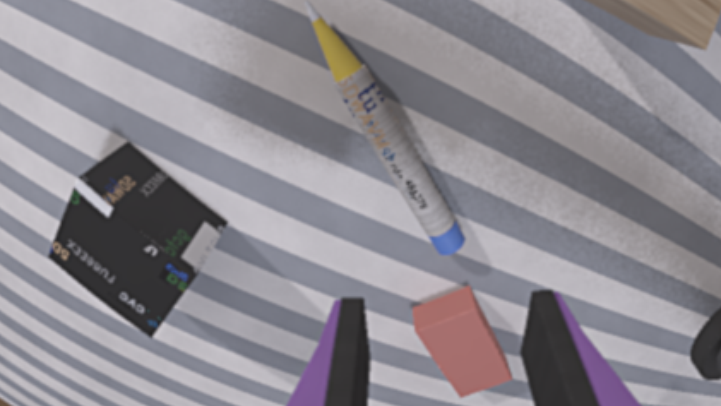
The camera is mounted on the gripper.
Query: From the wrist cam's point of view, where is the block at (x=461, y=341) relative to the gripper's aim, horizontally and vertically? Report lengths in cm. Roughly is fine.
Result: Adjust 2 cm right and 10 cm down.
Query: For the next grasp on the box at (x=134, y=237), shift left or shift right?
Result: Left for the box at (x=134, y=237).
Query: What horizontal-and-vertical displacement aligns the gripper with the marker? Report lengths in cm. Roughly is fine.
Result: Just 2 cm left and 2 cm up.
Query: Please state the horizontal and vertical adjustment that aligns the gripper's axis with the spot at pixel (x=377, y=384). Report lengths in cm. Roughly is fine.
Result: You'd go 3 cm left and 16 cm down.
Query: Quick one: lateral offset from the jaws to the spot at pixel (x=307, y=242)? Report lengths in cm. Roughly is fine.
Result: Approximately 7 cm left.
